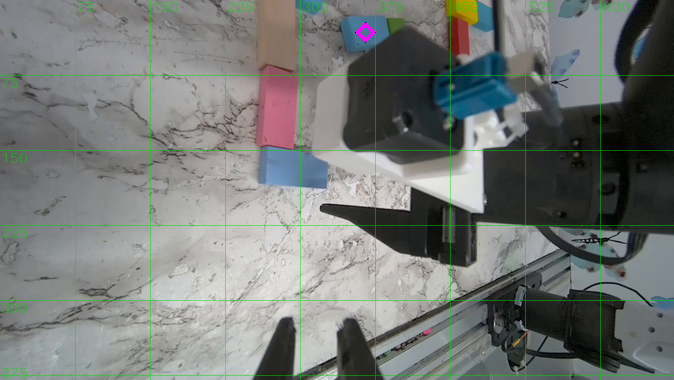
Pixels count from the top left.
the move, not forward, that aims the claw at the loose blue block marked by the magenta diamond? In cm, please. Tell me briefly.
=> I'd say 5.2 centimetres right and 7.8 centimetres up.
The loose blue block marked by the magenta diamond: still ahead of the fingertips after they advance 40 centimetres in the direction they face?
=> no
